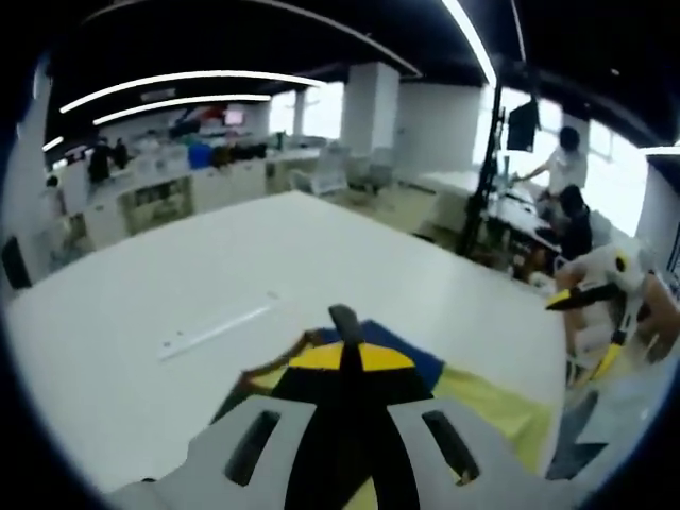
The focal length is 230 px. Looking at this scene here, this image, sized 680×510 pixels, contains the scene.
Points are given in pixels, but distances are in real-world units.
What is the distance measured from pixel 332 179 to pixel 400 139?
2912 mm

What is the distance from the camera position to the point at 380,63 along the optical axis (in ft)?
9.860

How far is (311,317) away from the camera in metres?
0.381

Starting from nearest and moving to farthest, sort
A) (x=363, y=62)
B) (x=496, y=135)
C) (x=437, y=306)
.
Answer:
(x=437, y=306) < (x=496, y=135) < (x=363, y=62)

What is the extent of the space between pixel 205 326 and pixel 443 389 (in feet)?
1.300

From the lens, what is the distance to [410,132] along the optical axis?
4121 millimetres

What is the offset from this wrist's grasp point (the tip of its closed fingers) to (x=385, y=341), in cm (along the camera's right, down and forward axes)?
(6.2, 9.9, 21.2)

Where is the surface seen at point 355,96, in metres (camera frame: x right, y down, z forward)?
(0.135, -2.868, 3.567)

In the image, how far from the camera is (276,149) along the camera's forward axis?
3.068m

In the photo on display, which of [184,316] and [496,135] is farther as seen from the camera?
[496,135]

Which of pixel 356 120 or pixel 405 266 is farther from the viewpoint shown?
pixel 356 120

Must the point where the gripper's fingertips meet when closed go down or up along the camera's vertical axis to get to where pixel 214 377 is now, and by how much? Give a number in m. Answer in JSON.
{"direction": "down", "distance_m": 0.134}

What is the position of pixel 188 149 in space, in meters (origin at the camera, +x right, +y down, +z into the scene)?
(-1.518, -0.940, 1.597)

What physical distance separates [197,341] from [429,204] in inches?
155.55

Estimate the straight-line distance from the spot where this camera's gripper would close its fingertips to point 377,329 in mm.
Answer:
258

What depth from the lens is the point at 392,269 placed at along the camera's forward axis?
53.7cm

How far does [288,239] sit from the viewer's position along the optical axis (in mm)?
625

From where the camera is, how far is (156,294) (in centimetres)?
35.1

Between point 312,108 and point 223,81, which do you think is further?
point 312,108

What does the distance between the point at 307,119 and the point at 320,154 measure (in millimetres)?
4103

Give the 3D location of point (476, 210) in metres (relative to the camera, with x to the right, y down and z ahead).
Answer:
(0.448, -0.130, 0.692)

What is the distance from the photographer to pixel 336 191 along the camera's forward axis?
2.318m

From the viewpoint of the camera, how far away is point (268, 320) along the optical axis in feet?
1.180

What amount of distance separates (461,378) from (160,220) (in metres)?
3.492

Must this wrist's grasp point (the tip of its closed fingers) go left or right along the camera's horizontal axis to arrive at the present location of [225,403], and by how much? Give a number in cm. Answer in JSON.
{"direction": "left", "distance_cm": 15.7}

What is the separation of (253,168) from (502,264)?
2.538 metres

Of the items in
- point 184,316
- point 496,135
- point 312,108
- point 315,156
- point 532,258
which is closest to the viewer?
point 184,316
